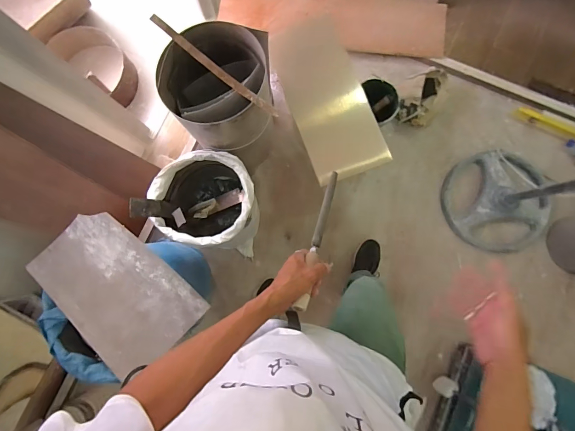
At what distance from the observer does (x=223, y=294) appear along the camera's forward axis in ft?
4.502

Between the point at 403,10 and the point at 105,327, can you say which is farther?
the point at 403,10

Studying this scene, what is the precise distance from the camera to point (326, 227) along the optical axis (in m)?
1.435

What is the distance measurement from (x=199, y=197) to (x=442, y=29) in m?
1.233

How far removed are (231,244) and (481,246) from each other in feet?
3.174

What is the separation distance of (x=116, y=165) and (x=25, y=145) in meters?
0.384

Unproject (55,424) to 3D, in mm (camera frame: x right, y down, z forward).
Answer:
(-226, 202, 318)

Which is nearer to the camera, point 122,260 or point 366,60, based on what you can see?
point 122,260

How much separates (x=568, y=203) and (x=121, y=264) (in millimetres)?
1524

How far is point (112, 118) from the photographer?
140.9 cm

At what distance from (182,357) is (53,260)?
27.68 inches

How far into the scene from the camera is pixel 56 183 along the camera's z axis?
1118 mm

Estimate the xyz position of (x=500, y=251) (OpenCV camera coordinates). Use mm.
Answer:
(797, 130, 1327)

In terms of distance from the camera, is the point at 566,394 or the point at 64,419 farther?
the point at 566,394

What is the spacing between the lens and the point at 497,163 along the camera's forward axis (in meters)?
1.347

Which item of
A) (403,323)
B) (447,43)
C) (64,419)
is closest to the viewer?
(64,419)

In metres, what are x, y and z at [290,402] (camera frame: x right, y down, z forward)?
(0.001, 0.134, 0.248)

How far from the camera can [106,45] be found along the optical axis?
1.991 m

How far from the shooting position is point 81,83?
1192 mm

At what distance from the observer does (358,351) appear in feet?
1.712

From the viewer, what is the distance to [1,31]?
0.857 metres

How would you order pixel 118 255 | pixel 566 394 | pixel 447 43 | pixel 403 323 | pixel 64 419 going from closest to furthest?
pixel 64 419, pixel 118 255, pixel 566 394, pixel 403 323, pixel 447 43

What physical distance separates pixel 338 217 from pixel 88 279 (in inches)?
36.97
